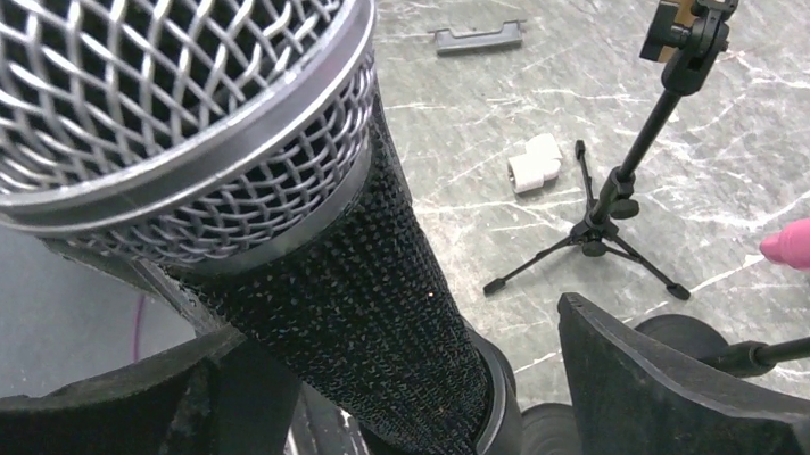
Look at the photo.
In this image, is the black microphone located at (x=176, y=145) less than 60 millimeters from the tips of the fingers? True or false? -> false
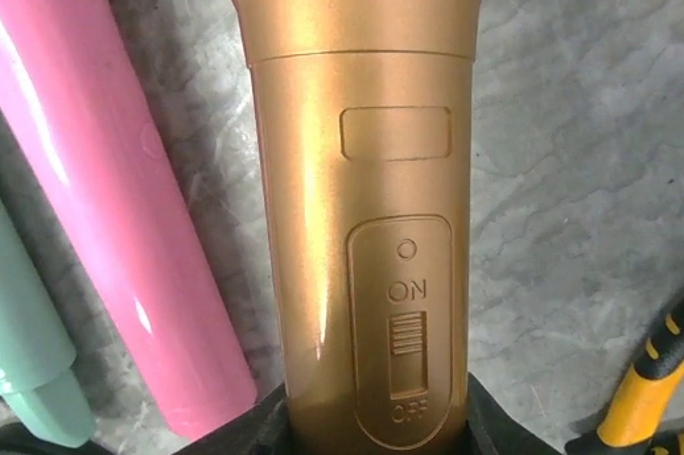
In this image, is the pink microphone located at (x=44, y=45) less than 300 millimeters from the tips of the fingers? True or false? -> true
